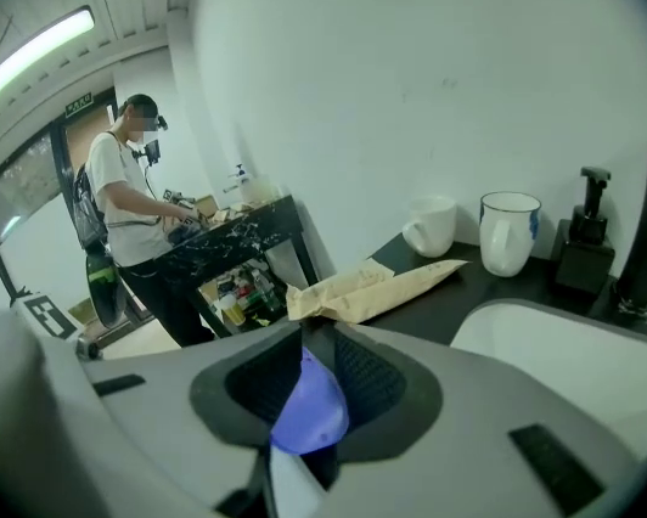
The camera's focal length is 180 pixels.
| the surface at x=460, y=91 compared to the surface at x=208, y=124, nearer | The surface at x=460, y=91 |
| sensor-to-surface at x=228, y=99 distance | 712 mm |
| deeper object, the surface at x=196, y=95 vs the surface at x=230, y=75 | The surface at x=196, y=95 |
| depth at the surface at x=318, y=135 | 404 mm |
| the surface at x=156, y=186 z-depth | 1305 mm |
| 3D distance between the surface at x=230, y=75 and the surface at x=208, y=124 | 808 mm |
